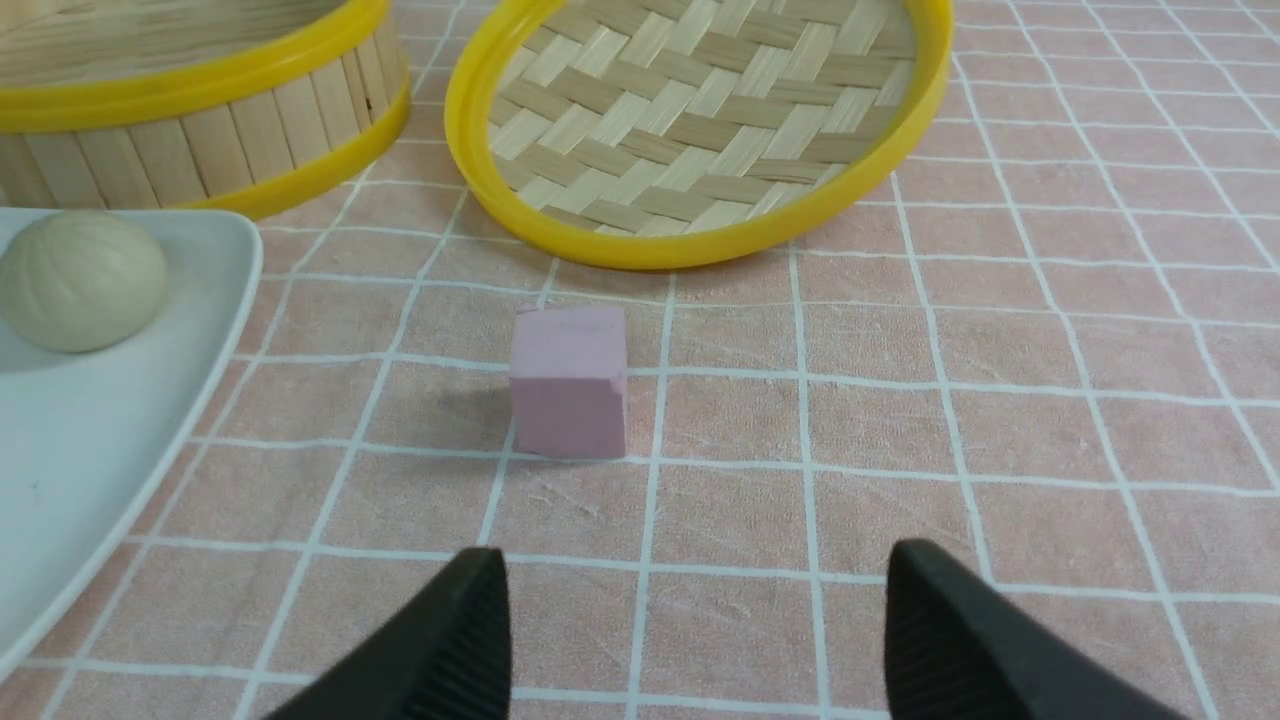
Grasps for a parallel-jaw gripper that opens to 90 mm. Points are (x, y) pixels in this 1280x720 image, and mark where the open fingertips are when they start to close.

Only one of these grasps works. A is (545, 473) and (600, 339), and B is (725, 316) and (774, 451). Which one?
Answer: A

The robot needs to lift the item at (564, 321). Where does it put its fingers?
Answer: [[488, 403], [660, 401]]

